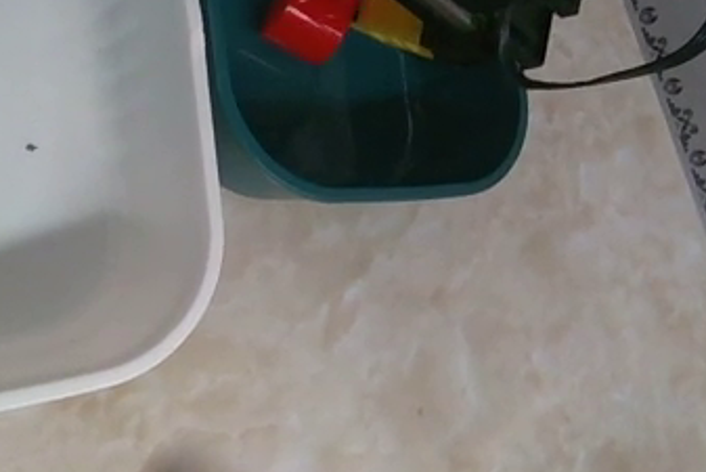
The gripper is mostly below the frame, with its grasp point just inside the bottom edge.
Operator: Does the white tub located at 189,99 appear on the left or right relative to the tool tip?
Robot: left
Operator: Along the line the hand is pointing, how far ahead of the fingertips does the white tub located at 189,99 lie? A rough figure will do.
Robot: ~8 inches
